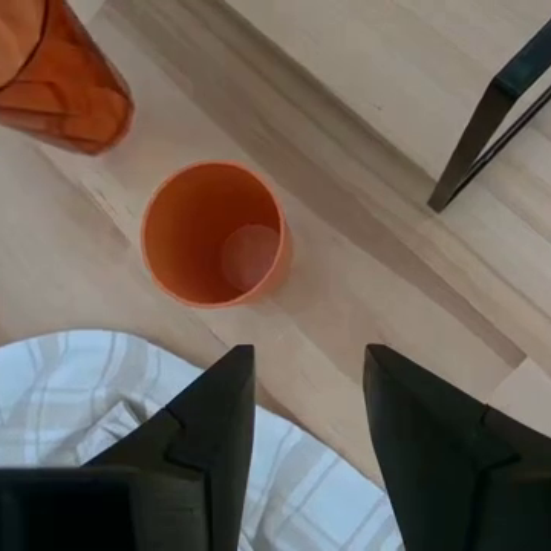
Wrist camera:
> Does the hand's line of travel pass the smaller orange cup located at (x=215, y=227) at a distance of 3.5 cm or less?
no
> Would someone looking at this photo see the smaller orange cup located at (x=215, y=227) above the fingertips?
yes
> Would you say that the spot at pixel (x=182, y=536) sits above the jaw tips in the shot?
no
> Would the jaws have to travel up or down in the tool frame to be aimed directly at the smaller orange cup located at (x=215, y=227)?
down
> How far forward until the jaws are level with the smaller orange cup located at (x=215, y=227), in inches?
9.2 in
